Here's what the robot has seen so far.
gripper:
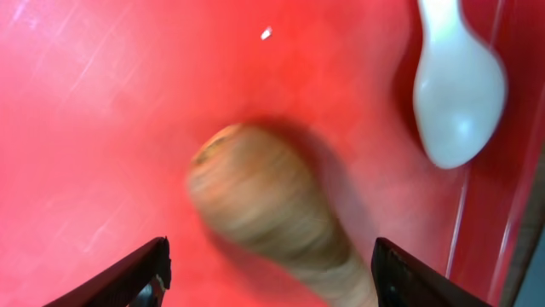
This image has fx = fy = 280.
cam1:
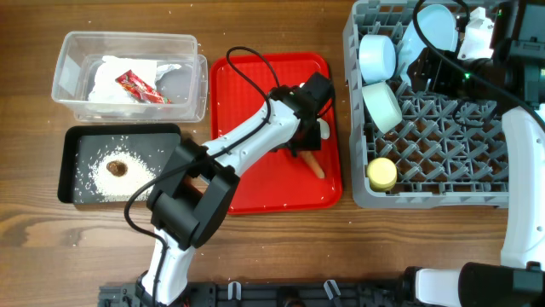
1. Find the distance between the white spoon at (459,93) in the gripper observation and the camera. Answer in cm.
Maybe 10.0 cm.
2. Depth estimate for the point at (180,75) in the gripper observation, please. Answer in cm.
Its depth is about 10.1 cm.
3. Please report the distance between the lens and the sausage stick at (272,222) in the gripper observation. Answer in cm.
Maybe 11.1 cm.
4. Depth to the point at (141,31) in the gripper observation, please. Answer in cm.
9.5 cm.
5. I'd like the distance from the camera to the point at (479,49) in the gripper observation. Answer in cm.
The depth is 9.6 cm.
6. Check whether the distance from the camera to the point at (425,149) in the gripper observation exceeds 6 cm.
yes
